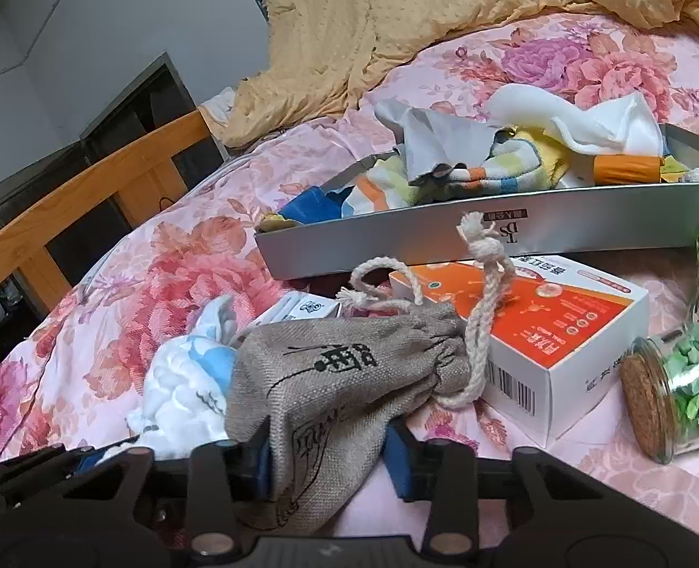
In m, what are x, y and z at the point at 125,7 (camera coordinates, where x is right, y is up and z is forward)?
(-0.882, 1.167, 1.186)

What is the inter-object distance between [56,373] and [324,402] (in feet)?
0.765

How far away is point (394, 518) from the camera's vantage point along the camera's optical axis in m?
0.125

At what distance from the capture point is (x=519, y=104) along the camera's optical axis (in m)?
0.230

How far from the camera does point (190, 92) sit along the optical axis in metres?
1.356

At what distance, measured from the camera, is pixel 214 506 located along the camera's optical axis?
0.063 metres

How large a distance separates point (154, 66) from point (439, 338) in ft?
5.553

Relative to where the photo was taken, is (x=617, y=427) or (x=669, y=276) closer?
(x=617, y=427)

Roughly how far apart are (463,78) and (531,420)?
499mm

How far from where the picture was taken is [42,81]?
1606 millimetres

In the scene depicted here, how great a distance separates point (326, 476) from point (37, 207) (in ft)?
1.689

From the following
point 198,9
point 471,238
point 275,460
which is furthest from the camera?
point 198,9

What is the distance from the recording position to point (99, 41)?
1.335 m

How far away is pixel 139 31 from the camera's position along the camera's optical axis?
49.15 inches

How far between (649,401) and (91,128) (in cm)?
229.2

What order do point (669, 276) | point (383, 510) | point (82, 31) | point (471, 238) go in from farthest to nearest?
point (82, 31), point (669, 276), point (471, 238), point (383, 510)

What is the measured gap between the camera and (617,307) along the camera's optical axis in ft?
0.473

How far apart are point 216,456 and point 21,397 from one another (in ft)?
0.887

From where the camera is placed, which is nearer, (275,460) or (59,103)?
(275,460)

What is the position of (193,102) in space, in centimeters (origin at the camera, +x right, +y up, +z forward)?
(-58.7, 71.9, 138.1)

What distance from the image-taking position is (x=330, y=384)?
120 millimetres

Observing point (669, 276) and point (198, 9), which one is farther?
point (198, 9)

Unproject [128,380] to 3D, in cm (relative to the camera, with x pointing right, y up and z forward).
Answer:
(-14.6, -6.1, 23.4)
